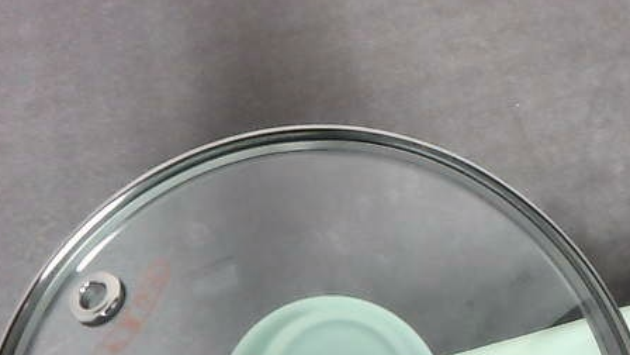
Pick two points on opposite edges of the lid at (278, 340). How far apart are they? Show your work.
True span ≈ 15.1 cm
Edge pixels: (1, 346), (628, 334)
Span in the image = √((628 − 1)² + (346 − 334)²) = 627 px
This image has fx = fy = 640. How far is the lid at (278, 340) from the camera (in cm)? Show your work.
Depth = focal length × true span ÷ span in the image = 640 × 15.1 ÷ 627 = 15.4 cm
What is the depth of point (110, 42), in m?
0.409
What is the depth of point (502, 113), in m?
0.401
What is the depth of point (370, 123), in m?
0.397
